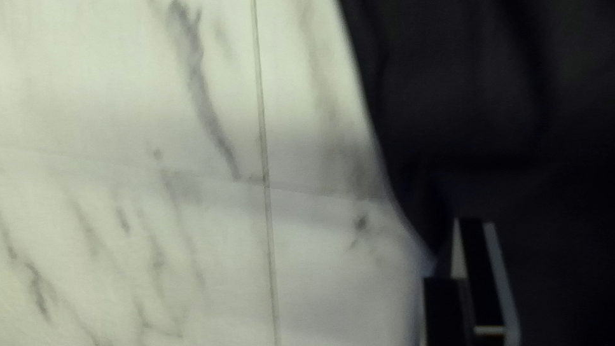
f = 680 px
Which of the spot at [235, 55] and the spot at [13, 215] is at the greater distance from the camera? spot at [13, 215]
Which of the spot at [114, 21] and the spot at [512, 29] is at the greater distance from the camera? spot at [114, 21]
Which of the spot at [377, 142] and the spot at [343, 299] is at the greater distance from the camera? spot at [343, 299]
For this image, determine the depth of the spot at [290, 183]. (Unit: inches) 11.3
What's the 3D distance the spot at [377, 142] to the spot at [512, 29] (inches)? 2.5
